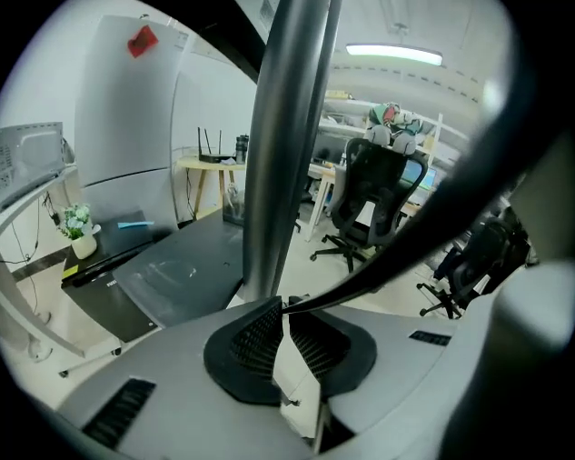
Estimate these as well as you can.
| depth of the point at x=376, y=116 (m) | 0.55 |
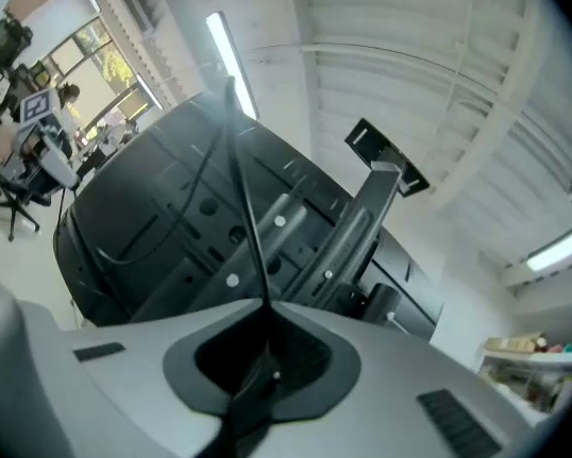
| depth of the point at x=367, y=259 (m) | 0.37 |
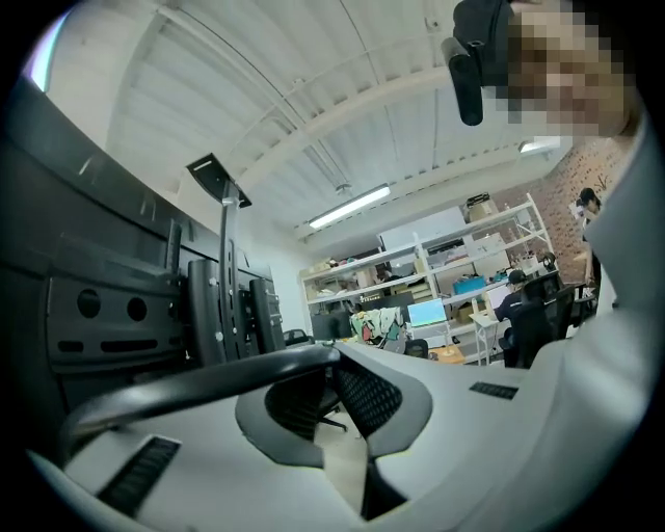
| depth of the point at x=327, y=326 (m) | 2.31 |
